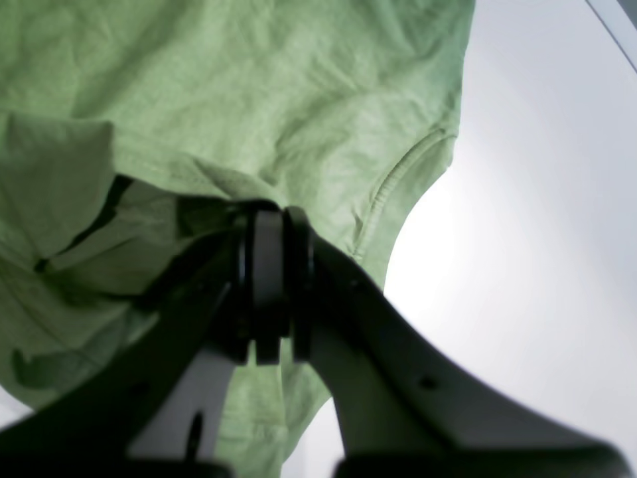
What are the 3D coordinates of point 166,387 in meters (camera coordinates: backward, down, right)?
(-0.053, 0.023, -0.023)

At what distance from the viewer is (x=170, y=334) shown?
0.213 ft

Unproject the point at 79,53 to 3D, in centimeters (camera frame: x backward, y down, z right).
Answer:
(-15.9, -8.8, -11.2)

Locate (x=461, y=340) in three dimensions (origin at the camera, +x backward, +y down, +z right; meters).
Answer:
(-0.277, 0.073, 0.102)

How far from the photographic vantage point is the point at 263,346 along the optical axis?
96 mm

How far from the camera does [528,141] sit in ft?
1.107

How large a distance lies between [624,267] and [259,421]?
410mm

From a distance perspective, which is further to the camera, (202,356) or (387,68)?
(387,68)

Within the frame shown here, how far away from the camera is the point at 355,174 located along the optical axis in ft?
0.726

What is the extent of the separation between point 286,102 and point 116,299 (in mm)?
142

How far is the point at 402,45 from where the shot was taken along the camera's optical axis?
25.6 cm

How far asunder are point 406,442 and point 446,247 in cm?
23.3

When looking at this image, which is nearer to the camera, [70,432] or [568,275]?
[70,432]

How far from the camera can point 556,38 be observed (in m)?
0.374

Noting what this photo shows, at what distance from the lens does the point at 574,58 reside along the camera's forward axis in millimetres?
389

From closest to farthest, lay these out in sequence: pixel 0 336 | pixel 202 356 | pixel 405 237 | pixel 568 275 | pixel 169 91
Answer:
pixel 202 356
pixel 0 336
pixel 169 91
pixel 405 237
pixel 568 275

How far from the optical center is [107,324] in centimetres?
13.3

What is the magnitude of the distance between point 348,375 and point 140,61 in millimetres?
179

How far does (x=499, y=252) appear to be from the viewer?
12.00 inches

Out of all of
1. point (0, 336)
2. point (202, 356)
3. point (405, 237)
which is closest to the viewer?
point (202, 356)

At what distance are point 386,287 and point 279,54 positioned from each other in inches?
6.21

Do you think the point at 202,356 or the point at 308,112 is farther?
the point at 308,112
